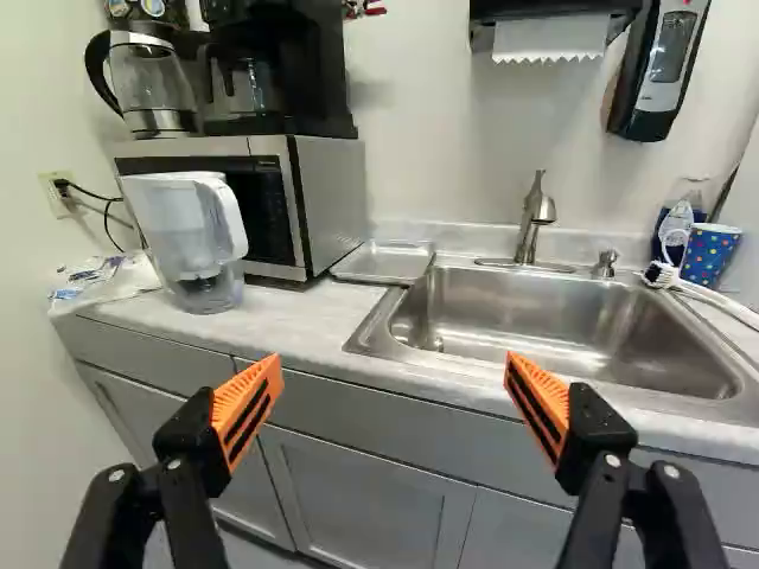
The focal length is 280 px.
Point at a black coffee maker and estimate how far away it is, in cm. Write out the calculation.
Location: (279, 70)
Edge pixels: (201, 69), (344, 69)
Size in the image = 344 - 201 = 143 px
Physical size ≈ 30.7 cm
Depth = focal length * physical size / size in the image = 280 * 30.7 / 143 = 60.1 cm
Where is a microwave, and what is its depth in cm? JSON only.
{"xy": [326, 197], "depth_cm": 64.2}
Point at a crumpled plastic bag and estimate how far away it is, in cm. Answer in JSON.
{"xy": [113, 282], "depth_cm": 60.3}
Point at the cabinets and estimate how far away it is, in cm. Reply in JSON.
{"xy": [367, 486], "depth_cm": 55.7}
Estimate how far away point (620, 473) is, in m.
0.099
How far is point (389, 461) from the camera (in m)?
0.494
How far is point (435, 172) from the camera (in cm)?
83.6
